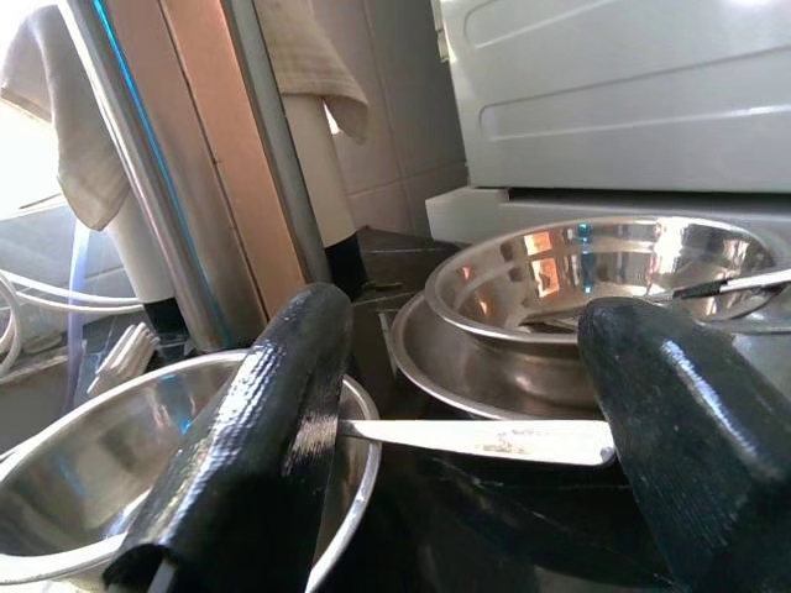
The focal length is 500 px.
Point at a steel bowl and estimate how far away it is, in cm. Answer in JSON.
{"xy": [512, 287], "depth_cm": 27.3}
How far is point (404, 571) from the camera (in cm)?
16.3
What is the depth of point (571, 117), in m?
0.41
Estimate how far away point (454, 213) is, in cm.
58.7
